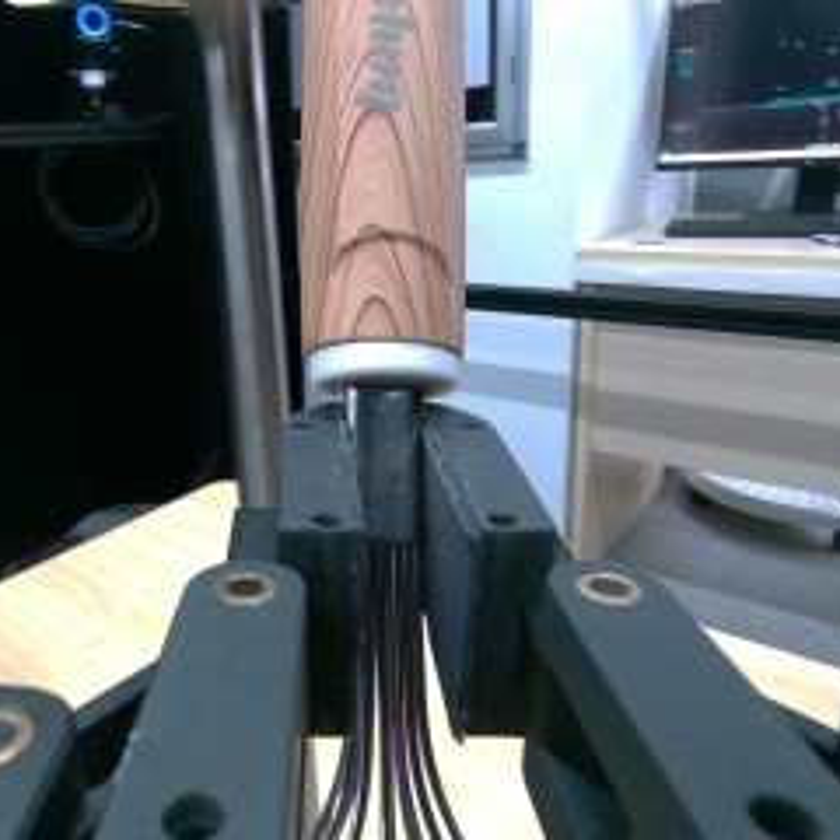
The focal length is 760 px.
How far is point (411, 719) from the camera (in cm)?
9.1
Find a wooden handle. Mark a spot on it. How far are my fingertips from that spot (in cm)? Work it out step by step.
Where the fingertips would meet: pixel (373, 463), depth ~ 11.2 cm
Wooden handle: pixel (369, 173), depth ~ 12.9 cm
Ahead = object depth - fingertip depth = 12.9 - 11.2 = 1.7 cm
Right of the fingertips ~ 0.1 cm
Down from the fingertips ~ -4.8 cm
Distance = sqrt(ahead**2 + right**2 + down**2) = sqrt(1.7**2 + 0.1**2 + (-4.8)**2) = 5.1 cm
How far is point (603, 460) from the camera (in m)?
1.69
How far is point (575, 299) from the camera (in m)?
1.18
